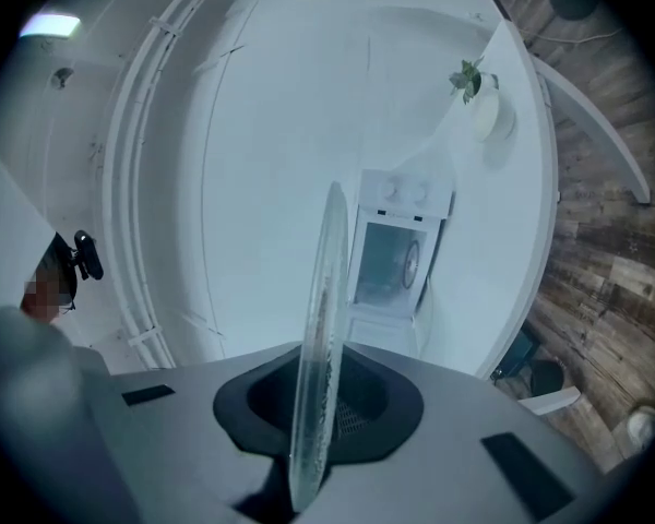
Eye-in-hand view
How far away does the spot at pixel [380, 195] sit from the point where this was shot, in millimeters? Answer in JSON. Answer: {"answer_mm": 409}
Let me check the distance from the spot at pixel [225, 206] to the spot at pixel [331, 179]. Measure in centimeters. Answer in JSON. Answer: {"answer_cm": 69.8}
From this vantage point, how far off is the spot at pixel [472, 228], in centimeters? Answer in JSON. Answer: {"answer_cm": 27.9}
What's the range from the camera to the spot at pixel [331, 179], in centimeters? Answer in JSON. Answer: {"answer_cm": 70.8}
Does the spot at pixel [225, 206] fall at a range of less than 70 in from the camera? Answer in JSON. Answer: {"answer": true}
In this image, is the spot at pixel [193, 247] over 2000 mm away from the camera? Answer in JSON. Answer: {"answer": false}
